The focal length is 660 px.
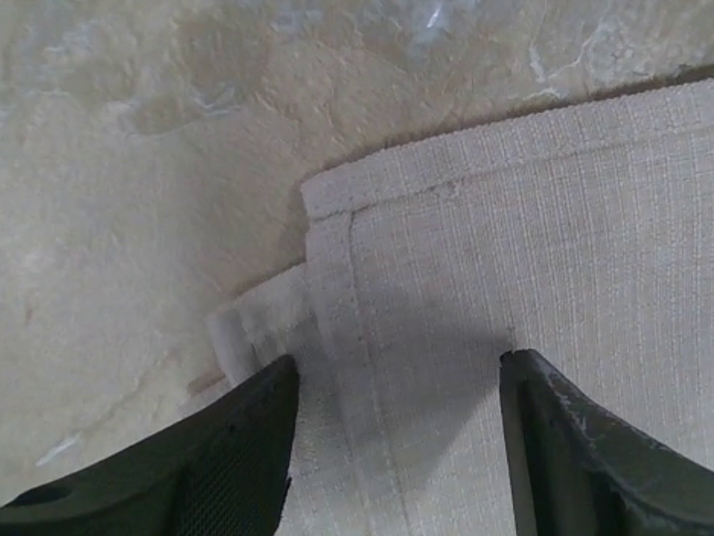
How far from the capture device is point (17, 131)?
14.0 centimetres

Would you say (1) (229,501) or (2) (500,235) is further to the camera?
(2) (500,235)

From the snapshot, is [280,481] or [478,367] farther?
[478,367]

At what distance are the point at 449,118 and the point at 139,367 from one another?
9.0cm

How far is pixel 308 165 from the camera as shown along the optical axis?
0.469 feet

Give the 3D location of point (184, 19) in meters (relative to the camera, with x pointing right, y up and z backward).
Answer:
(-0.033, 0.049, -0.134)

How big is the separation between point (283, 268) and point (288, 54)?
0.05m

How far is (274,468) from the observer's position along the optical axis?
0.13 meters

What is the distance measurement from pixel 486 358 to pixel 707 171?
0.07 m

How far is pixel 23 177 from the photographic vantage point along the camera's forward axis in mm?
143

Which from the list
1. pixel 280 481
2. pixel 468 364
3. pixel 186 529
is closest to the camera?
pixel 186 529

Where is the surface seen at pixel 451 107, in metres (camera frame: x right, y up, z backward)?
(0.021, 0.035, -0.139)

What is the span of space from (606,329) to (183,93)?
0.11 metres

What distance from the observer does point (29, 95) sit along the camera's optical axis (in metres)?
0.14

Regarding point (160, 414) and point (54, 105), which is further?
point (160, 414)

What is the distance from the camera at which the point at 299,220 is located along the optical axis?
0.15 metres

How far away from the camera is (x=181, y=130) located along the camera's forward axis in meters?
0.14

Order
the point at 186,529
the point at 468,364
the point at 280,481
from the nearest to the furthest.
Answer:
1. the point at 186,529
2. the point at 280,481
3. the point at 468,364

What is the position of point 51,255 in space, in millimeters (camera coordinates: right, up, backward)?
(-64, 3, -148)

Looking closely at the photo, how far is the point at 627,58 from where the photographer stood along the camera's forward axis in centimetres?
13.6

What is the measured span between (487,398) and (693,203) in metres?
0.07

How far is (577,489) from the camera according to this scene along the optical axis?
92mm
